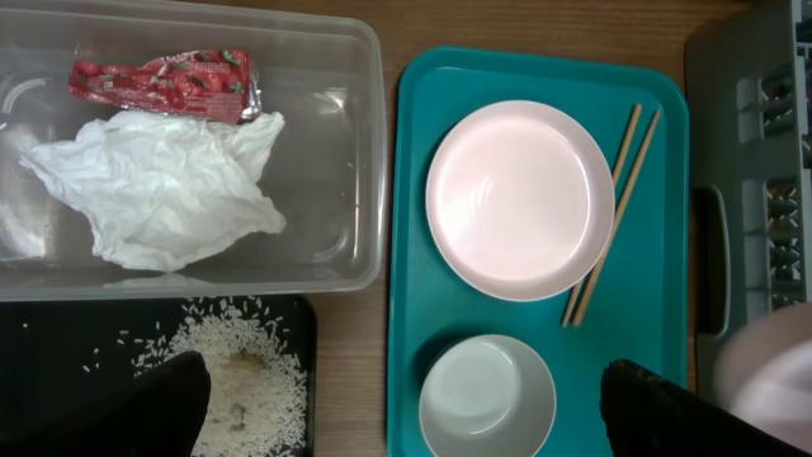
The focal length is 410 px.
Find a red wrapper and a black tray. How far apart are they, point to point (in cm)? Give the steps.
Red wrapper: at (196, 83), depth ~ 32.1 cm
Black tray: at (52, 330), depth ~ 33.4 cm
Offset in the image plane ~ 23.4 cm
Depth offset = 33.4 - 32.1 = 1.3 cm
Total distance = sqrt(offset in the image plane**2 + depth offset**2) = sqrt(23.4**2 + 1.3**2) = 23.4 cm
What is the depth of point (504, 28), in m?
0.410
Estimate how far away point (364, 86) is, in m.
0.312
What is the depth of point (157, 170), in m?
0.326
